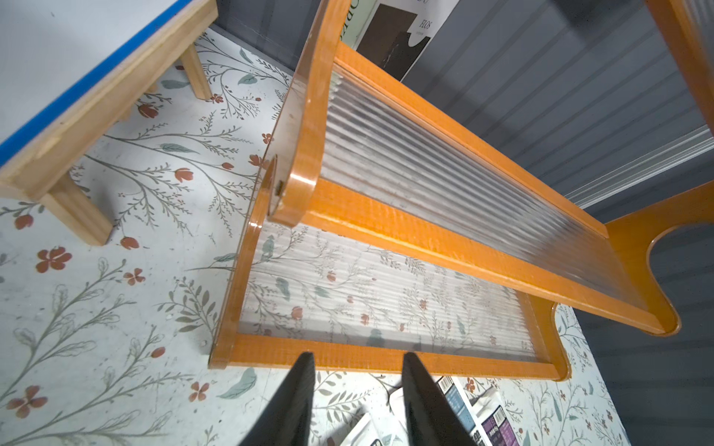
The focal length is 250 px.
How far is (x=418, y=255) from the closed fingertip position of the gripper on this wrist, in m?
0.058

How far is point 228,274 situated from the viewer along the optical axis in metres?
0.223

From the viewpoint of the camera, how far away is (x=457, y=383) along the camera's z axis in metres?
0.292

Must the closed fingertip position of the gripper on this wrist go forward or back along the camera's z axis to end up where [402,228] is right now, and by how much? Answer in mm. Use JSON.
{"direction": "forward", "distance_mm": 29}

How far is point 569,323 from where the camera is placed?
522 millimetres

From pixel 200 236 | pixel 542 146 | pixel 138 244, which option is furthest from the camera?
pixel 542 146

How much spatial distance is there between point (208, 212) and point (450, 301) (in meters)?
0.319

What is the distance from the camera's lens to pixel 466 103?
0.480m

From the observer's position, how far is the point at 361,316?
0.273 m

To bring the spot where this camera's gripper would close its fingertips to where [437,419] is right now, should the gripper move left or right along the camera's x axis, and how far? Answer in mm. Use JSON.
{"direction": "right", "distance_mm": 20}

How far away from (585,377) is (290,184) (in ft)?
2.130

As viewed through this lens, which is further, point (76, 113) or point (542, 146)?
point (542, 146)

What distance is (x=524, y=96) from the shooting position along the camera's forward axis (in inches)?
18.32

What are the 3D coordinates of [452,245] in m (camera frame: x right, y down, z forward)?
(0.054, 0.012, 0.141)

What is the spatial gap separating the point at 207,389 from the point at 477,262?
0.204 m

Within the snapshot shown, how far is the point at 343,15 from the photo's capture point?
5.25 inches

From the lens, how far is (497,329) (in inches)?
15.12

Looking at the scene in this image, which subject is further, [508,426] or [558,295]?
[508,426]

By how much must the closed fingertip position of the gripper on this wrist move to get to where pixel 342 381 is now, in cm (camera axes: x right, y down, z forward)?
(-1.3, 8.9, 13.9)

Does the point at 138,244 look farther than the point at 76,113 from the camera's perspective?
Yes

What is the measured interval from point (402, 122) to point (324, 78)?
0.086 m

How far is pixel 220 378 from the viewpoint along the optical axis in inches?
7.42

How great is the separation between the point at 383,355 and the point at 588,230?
324 millimetres

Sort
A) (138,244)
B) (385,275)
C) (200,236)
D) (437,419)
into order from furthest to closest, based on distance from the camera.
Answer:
(385,275), (200,236), (138,244), (437,419)

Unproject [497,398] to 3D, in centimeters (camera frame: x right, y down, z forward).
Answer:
(17.7, 20.7, 31.4)

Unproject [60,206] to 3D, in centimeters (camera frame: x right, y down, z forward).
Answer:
(-17.9, -0.9, 15.1)

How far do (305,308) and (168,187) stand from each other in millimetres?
164
